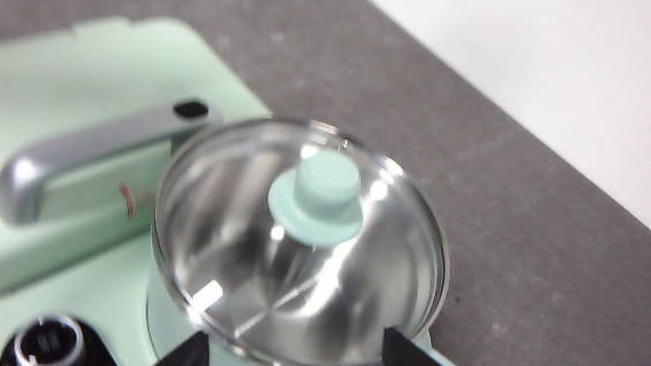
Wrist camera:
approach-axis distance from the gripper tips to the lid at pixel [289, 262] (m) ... 0.21
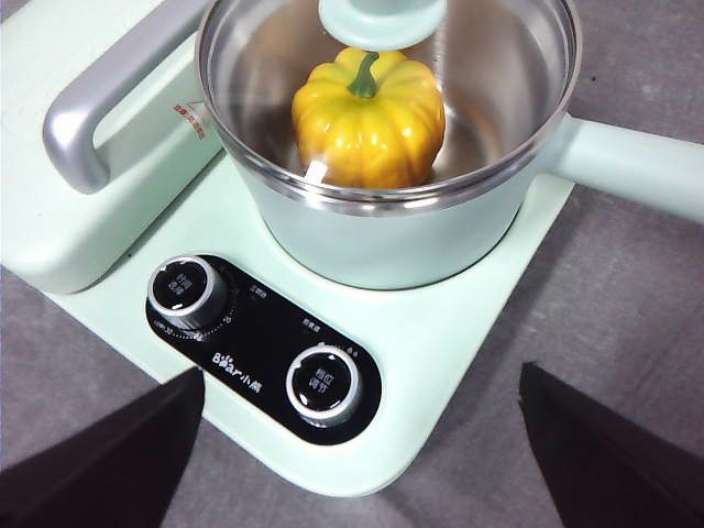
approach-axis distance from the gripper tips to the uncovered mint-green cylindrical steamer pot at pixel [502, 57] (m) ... 0.16
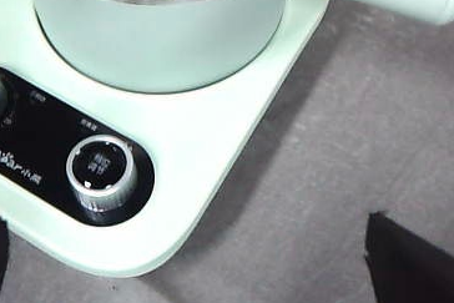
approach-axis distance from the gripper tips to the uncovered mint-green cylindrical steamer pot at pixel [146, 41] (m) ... 0.16
